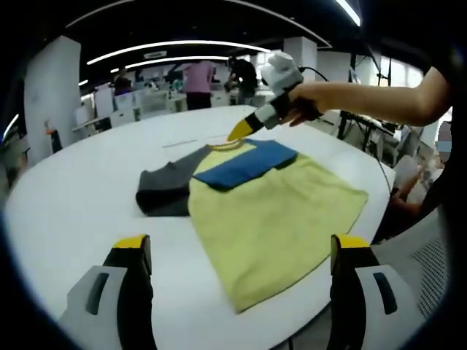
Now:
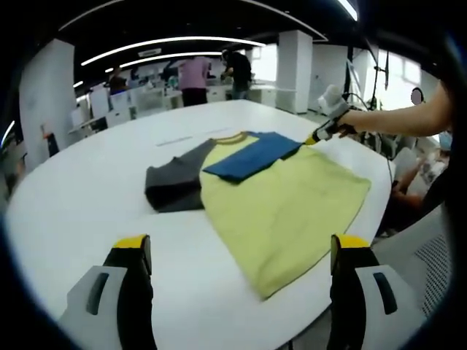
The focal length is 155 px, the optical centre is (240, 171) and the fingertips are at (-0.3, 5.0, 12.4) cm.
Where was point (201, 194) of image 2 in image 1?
[189, 201]
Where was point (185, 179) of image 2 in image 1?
[176, 184]
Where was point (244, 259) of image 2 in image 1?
[224, 269]
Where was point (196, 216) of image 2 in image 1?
[183, 222]
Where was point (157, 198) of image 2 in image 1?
[147, 202]
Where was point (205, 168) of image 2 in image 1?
[196, 174]
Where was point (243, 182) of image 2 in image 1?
[232, 191]
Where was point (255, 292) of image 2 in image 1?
[231, 305]
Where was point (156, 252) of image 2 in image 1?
[152, 254]
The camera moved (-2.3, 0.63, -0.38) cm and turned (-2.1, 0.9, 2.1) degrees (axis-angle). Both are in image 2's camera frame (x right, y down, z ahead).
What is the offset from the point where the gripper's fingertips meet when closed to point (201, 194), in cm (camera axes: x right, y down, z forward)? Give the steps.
Same point in image 1: (189, 201)
Lens distortion: too large to triangulate
Estimated depth ≈ 27.9 cm
Right of the camera ≈ -7.1 cm
Down from the camera ≈ 4.3 cm
From the fingertips = (right, down, depth) − fingertips = (-7.1, 4.3, 27.9) − (-0.3, 5.0, 12.4) = (-6.8, -0.7, 15.5) cm
Is that point where the fingertips would close? no
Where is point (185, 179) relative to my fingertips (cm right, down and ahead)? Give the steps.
Same point in image 1: (176, 184)
Lens distortion: too large to triangulate
Estimated depth ≈ 30.7 cm
Right of the camera ≈ -11.2 cm
Down from the camera ≈ 1.6 cm
From the fingertips = (right, down, depth) − fingertips = (-11.2, 1.6, 30.7) − (-0.3, 5.0, 12.4) = (-10.9, -3.4, 18.3) cm
Is that point where the fingertips would close? no
